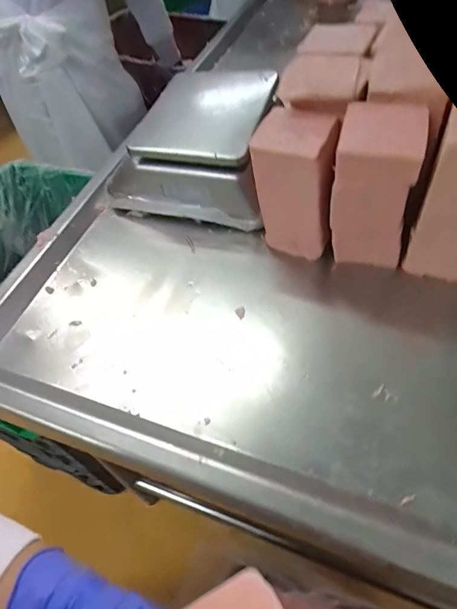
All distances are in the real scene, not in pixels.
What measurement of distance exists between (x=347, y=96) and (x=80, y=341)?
47.8 cm

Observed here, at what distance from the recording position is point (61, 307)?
2.078 ft

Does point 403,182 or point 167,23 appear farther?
point 167,23

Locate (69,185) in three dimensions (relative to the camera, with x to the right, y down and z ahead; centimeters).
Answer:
(-40.4, -30.3, 105.8)

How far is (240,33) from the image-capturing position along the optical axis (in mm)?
1179

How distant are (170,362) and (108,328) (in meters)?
0.12

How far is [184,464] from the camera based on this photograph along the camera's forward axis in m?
0.45

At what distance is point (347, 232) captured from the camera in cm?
56.9

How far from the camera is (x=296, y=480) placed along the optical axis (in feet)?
1.42

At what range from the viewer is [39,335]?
61.0cm

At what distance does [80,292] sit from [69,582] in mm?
448

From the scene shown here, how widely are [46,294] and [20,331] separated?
7.4 centimetres

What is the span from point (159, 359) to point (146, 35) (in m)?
1.30

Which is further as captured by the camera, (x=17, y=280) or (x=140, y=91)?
(x=140, y=91)

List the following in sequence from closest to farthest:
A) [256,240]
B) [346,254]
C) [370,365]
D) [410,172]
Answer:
1. [410,172]
2. [370,365]
3. [346,254]
4. [256,240]

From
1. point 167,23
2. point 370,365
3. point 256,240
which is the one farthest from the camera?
point 167,23

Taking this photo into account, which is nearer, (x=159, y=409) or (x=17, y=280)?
(x=159, y=409)

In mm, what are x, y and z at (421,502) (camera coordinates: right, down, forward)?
(194, 200, 419)

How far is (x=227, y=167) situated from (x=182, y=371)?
307mm

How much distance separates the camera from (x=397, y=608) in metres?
0.64

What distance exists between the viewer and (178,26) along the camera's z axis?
55.38 inches

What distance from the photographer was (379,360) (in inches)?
20.11

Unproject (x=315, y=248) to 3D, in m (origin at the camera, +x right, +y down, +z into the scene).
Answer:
(0.130, -0.083, 0.621)
